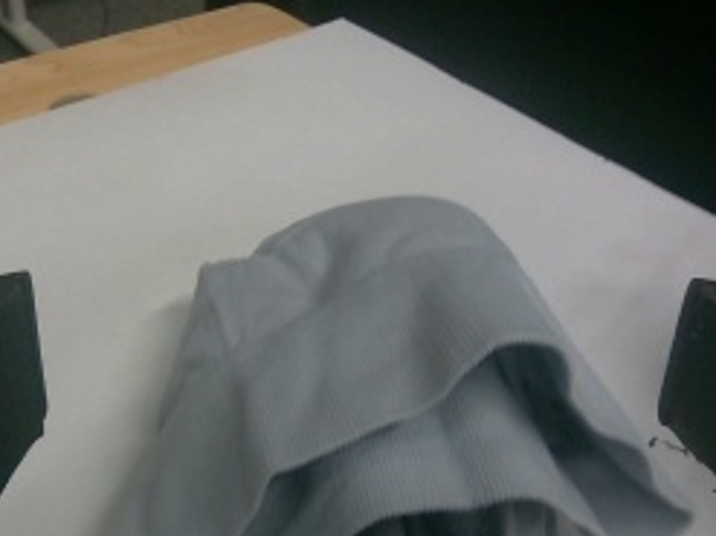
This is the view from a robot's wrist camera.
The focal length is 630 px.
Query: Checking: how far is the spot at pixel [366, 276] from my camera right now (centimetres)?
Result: 20.1 centimetres
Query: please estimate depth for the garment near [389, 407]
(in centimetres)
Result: 16.2 centimetres
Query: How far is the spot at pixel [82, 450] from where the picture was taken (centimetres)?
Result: 22.1 centimetres
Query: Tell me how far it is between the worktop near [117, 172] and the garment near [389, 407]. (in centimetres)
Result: 24.3 centimetres
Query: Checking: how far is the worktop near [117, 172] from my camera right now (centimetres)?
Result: 33.8 centimetres
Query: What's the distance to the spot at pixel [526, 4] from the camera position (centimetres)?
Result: 85.3 centimetres
